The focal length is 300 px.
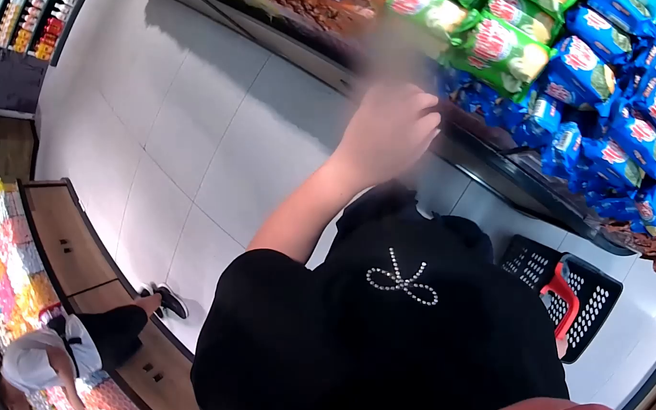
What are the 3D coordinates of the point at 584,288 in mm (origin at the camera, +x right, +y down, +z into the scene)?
(1064, 415, 880)

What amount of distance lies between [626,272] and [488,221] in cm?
110.1

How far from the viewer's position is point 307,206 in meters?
0.33

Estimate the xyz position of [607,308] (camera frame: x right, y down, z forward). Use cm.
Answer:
(101.4, 45.4, 69.7)

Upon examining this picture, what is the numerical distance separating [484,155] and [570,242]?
0.65 m

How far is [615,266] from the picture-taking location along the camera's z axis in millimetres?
1102

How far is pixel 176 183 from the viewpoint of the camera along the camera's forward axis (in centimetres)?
177.6

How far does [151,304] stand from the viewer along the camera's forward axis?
73.33 inches

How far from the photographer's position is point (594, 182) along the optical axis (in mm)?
307

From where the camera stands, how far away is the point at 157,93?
1766mm

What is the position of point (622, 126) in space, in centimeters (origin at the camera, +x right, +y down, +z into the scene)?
(30.3, -7.2, 18.4)

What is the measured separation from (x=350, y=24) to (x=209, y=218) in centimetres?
158.0

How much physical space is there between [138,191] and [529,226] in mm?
2531

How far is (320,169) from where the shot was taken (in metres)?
0.32

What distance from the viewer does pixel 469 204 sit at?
126.0 centimetres

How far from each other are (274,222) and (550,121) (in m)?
0.39

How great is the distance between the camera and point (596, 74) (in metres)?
0.21
